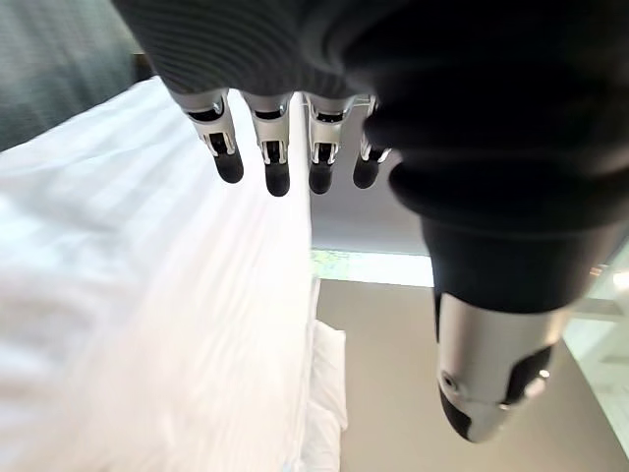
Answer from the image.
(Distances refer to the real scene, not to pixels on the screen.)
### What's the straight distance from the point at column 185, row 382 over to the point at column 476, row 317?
roughly 14.8 inches

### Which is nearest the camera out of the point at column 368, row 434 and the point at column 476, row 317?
the point at column 476, row 317

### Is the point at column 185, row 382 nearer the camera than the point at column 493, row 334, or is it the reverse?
the point at column 493, row 334

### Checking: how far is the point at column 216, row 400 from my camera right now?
roughly 17.6 inches

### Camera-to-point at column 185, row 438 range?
roughly 14.4 inches

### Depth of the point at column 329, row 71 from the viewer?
roughly 2.9 inches

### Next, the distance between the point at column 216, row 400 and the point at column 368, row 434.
roughly 46.6 inches

